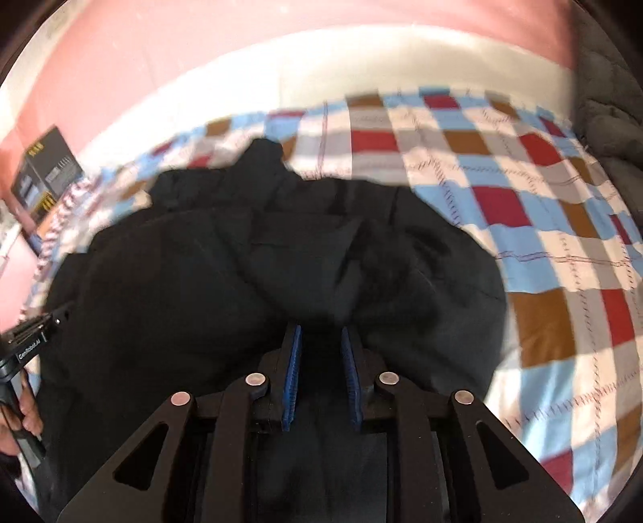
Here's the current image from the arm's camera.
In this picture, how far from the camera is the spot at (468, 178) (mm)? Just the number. 252
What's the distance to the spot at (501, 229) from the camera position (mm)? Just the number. 203
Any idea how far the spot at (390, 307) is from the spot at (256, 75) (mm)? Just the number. 512
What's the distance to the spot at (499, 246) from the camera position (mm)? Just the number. 194
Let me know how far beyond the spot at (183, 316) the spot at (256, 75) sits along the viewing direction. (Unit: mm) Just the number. 250
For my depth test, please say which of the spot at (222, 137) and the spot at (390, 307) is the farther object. spot at (222, 137)
